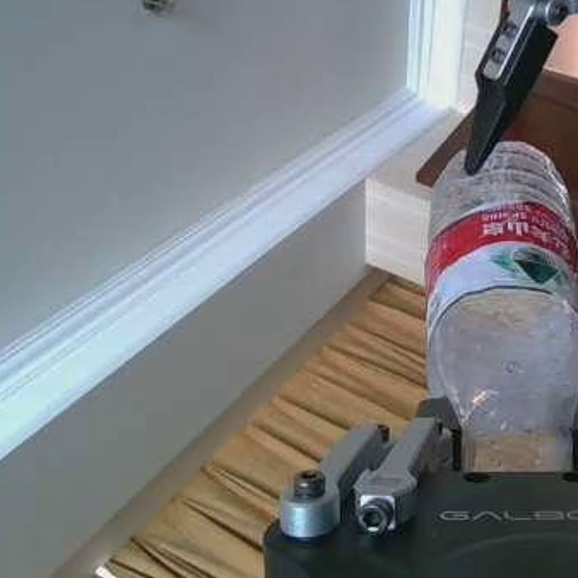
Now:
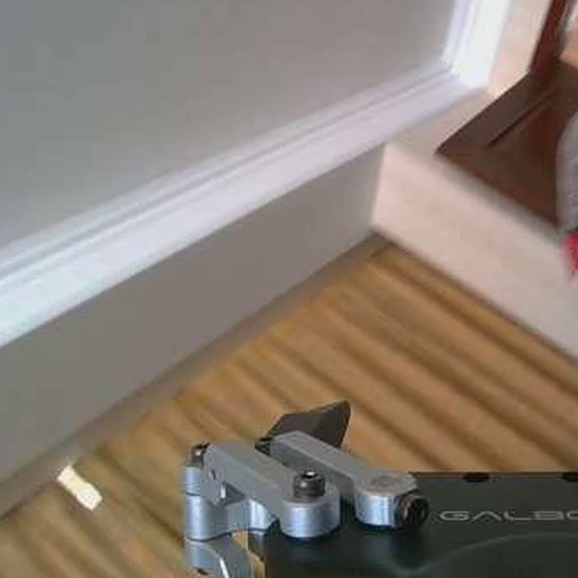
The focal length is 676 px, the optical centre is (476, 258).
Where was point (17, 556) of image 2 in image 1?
out of view
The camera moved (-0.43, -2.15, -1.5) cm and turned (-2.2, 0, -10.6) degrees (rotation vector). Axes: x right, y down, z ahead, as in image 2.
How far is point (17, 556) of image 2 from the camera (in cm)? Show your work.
In image 1: out of view, so can't triangulate
Depth by eye ≈ 149.2 cm
